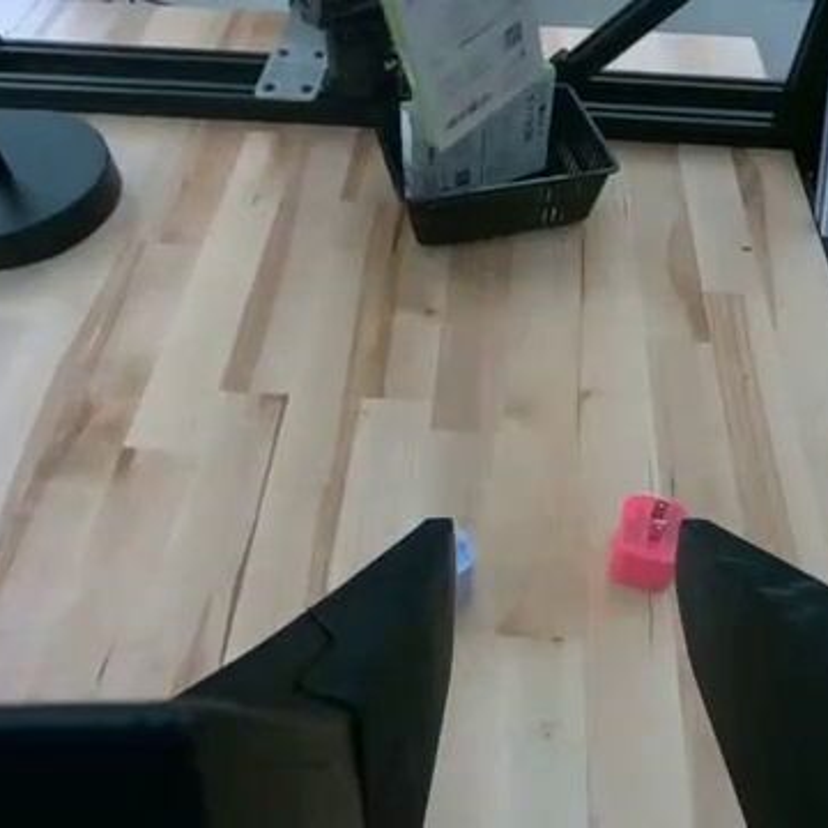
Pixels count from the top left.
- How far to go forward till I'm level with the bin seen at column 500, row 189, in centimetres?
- About 42.1 centimetres.
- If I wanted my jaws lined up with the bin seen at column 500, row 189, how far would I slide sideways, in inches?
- Left by 0.5 inches.
